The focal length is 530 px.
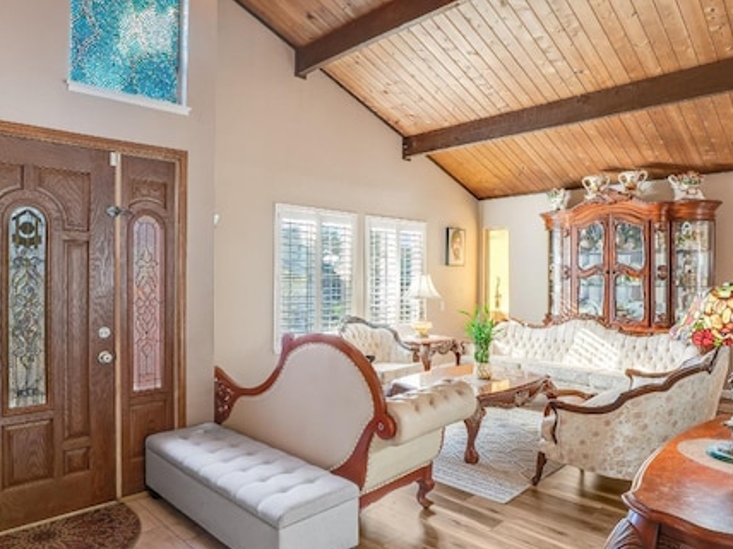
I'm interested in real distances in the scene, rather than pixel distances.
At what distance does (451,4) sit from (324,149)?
2.18 metres

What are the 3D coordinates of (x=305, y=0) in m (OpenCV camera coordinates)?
(-0.60, -2.62, 5.15)

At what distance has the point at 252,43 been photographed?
5481mm

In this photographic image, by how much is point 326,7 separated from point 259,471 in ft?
14.4

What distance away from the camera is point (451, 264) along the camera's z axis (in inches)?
318

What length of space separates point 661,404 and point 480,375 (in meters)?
1.59

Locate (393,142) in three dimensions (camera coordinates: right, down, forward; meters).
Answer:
(0.31, -1.73, 7.19)

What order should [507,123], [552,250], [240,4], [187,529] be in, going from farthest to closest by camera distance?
[552,250] > [507,123] > [240,4] > [187,529]

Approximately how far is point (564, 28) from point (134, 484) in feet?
16.8

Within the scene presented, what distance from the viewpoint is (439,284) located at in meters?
7.90

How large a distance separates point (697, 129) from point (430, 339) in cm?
355

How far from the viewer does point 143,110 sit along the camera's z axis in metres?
3.32

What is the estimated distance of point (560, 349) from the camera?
664 centimetres

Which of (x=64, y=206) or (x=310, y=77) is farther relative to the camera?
(x=310, y=77)

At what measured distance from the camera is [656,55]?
17.1 feet

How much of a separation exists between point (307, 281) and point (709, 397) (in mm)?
3693

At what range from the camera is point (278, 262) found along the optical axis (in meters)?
5.60

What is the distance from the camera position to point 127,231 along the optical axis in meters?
3.23

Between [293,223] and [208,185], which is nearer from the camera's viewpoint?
[208,185]

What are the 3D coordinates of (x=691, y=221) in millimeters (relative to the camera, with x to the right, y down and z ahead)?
(3621, -587, 6571)

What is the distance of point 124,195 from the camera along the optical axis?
322 centimetres

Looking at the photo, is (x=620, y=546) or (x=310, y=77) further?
(x=310, y=77)

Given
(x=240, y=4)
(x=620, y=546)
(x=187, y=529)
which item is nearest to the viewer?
(x=620, y=546)
